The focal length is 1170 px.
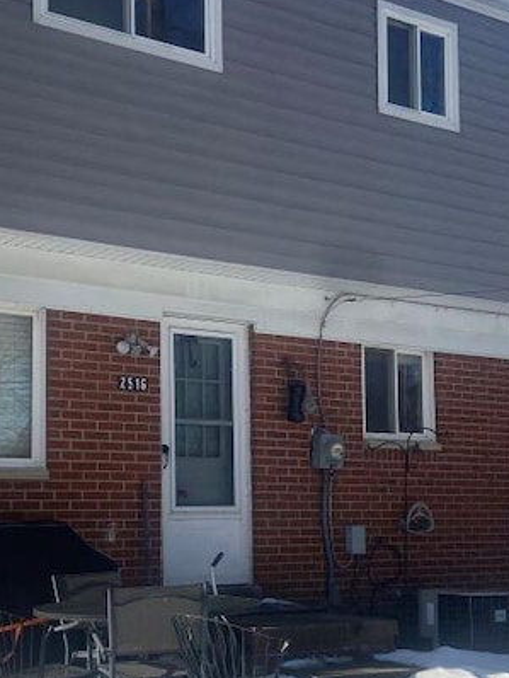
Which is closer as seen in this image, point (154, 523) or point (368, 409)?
point (154, 523)

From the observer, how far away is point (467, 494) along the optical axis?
11082 millimetres

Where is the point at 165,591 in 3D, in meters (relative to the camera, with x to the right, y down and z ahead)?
(-0.45, 1.31, 5.96)

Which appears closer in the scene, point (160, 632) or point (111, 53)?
point (160, 632)

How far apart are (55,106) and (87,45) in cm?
60

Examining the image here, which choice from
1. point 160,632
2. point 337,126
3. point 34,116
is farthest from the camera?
point 337,126

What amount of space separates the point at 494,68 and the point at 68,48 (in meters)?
4.78

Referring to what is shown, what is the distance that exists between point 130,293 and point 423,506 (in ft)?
11.6

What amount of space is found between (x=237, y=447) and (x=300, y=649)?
72.5 inches

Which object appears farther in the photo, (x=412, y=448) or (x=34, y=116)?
(x=412, y=448)

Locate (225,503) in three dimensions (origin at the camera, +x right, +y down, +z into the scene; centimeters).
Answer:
(-23, 133, 945)

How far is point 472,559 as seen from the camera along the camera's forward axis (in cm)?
1104

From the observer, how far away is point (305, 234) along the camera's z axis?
990 cm

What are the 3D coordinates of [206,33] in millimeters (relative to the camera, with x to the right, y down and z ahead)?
(-392, -2430, 9570)

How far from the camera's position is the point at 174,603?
6.00 meters

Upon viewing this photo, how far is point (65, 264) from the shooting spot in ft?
28.2

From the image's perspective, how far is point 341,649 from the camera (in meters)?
8.60

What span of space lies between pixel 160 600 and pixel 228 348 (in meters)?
3.94

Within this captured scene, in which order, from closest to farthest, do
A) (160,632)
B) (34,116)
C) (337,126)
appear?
(160,632), (34,116), (337,126)

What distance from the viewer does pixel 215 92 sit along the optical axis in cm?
949

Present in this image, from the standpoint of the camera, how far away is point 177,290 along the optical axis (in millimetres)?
9230

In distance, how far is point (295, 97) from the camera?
1005 centimetres

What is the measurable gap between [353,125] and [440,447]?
3020 millimetres
